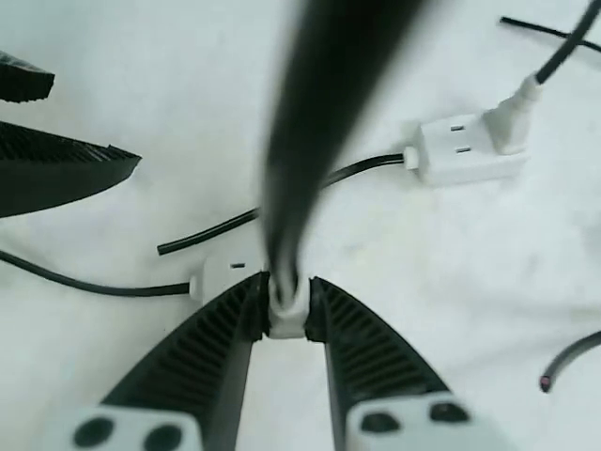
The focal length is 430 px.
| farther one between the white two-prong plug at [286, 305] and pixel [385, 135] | pixel [385, 135] |
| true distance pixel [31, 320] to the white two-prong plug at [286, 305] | 7 inches |
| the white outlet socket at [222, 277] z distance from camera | 8 inches |
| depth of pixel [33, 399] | 8 inches |
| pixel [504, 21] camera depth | 10 inches |
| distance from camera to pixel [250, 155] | 10 inches |
